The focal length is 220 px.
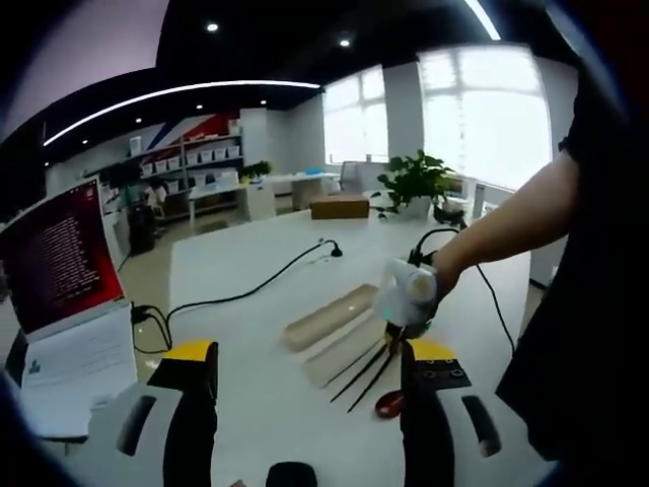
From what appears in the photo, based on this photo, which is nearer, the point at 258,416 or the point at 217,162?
the point at 258,416

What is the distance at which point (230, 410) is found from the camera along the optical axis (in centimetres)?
23.5

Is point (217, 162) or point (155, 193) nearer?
point (155, 193)

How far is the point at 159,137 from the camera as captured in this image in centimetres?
392.9

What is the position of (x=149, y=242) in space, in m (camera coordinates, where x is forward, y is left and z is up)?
(2.993, 3.013, 0.036)

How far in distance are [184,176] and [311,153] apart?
320.3cm

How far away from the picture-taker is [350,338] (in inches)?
14.95

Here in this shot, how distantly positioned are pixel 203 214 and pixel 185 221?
0.477m

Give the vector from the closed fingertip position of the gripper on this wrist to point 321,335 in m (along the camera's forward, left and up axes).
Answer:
(0.264, -0.012, -0.123)

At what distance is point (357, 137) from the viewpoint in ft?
11.208

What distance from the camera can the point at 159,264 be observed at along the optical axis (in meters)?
2.351

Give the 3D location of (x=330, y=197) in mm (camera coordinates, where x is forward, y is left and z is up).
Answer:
(1161, -71, 262)

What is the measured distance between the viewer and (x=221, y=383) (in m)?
0.281

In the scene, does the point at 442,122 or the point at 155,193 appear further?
the point at 155,193

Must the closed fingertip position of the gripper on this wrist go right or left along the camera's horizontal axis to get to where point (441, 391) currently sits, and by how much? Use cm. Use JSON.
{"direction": "right", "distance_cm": 5.1}

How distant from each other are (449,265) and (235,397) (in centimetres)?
37.2

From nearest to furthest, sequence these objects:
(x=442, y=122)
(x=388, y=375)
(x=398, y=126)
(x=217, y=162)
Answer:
(x=388, y=375), (x=442, y=122), (x=398, y=126), (x=217, y=162)

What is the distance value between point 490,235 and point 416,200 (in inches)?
35.31

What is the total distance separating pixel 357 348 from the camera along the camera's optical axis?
35.4 cm

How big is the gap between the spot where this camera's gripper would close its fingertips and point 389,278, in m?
0.146

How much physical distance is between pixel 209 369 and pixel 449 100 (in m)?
2.993

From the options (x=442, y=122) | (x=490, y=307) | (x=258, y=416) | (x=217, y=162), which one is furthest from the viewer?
(x=217, y=162)

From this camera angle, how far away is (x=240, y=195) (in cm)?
320.7

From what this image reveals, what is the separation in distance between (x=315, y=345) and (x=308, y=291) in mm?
178

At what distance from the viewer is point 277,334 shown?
1.303 ft

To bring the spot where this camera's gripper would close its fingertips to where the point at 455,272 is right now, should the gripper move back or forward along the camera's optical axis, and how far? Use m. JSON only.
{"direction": "forward", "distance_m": 0.117}

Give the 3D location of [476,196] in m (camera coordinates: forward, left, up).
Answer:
(1.042, -0.992, 0.303)
